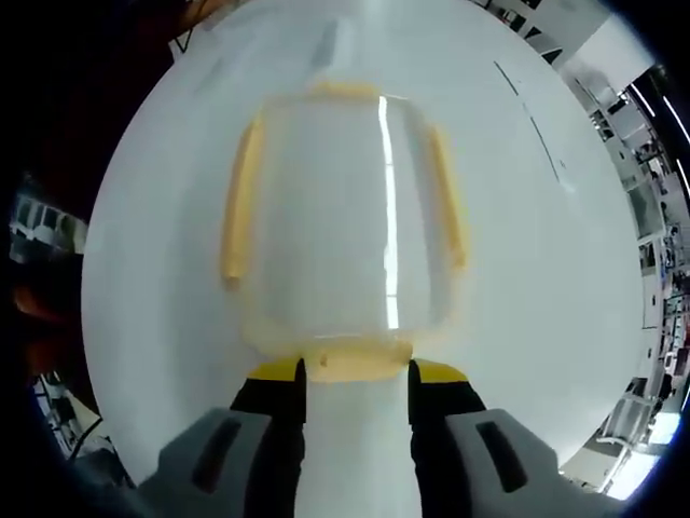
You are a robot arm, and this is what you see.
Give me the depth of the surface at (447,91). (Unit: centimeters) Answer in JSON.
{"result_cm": 20.4}
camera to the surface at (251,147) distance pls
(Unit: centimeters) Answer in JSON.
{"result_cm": 15.9}
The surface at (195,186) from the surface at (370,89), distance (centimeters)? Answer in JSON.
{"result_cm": 19.3}
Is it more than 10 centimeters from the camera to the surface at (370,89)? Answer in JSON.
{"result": true}
